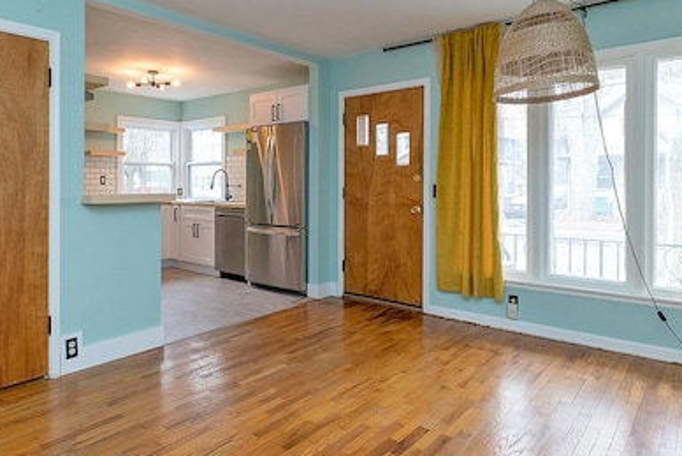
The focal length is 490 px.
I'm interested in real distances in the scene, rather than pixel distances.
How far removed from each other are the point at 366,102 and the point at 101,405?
3402 mm

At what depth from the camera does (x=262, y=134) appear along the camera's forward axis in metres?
5.29

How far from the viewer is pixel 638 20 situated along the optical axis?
3.35 metres

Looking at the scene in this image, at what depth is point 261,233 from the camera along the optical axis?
538 cm

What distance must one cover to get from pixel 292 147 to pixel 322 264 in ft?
4.10

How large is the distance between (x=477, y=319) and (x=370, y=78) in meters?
2.38

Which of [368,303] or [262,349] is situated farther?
[368,303]

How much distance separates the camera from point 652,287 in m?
3.50

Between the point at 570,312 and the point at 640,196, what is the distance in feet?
3.12

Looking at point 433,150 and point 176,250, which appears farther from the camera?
point 176,250

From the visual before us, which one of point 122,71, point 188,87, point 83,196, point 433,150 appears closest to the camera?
point 83,196

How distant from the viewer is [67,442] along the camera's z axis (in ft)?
7.11

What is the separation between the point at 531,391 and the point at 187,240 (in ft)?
15.9

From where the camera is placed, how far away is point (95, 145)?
6217mm

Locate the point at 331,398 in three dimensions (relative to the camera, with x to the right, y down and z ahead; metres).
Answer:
(-0.07, 0.89, 2.72)

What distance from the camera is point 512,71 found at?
2.47 m

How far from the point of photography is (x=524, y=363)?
3.35 metres

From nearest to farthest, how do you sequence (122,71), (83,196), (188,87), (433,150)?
(83,196)
(433,150)
(122,71)
(188,87)

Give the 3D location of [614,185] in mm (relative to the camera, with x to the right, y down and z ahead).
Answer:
(1868, -314, 3566)

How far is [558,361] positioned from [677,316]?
2.61 ft

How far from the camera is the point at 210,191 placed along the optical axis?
23.4 feet

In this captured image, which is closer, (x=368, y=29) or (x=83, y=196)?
(x=83, y=196)

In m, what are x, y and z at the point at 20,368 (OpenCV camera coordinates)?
(-1.81, 0.78, 2.70)
